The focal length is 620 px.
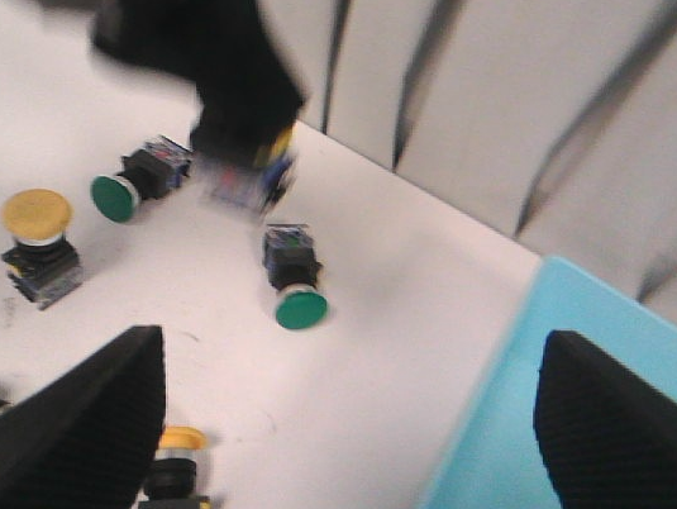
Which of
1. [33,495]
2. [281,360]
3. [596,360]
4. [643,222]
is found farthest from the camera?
[643,222]

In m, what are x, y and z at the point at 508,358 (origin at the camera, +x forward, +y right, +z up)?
(0.483, 0.131, -0.080)

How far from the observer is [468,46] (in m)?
0.446

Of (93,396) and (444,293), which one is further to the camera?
(444,293)

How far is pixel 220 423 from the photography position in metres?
0.405

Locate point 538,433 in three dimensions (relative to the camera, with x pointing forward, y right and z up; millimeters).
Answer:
(117, 37, -33)

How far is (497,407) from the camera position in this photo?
455 millimetres

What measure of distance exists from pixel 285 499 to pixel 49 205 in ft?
0.740

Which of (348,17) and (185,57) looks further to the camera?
(348,17)

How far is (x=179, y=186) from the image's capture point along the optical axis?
1.710ft

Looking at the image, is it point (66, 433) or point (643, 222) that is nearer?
point (66, 433)

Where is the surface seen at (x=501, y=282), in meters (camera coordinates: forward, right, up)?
(0.536, 0.141, -0.024)

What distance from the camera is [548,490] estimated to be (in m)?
0.424

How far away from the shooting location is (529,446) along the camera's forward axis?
0.442 m

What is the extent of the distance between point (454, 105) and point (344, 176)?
130 mm

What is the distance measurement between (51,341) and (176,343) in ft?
0.254

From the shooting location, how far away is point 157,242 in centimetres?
48.2

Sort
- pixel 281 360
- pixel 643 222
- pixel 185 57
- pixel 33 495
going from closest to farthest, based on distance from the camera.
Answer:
pixel 33 495 < pixel 185 57 < pixel 281 360 < pixel 643 222

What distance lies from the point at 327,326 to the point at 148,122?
254 millimetres

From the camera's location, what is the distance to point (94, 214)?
0.484m

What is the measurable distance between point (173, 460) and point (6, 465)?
0.299 metres

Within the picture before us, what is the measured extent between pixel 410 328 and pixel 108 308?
0.221 m

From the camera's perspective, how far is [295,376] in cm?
43.8
